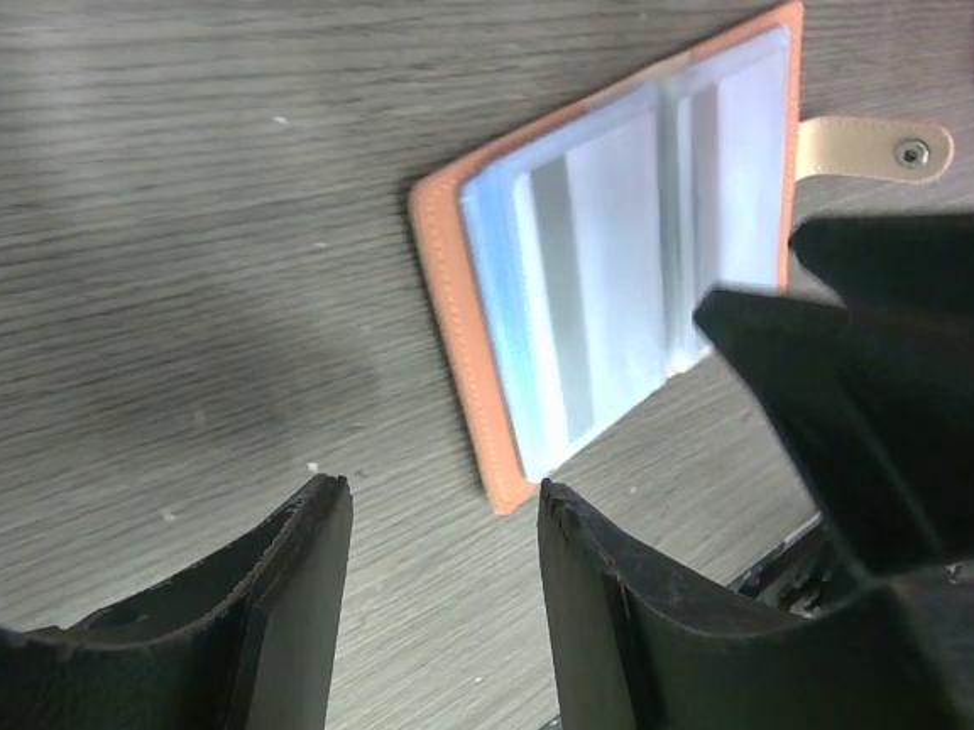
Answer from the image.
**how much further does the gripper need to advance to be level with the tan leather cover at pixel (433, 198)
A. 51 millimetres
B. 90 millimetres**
A

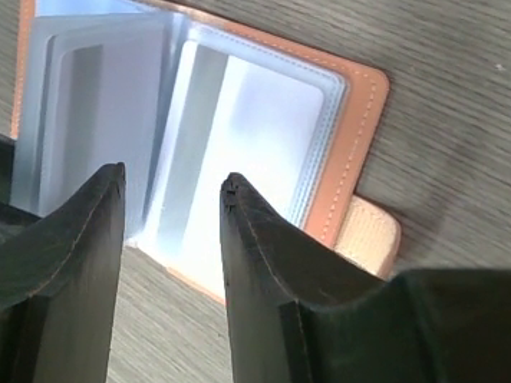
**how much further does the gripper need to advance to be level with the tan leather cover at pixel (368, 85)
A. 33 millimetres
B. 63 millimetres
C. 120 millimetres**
A

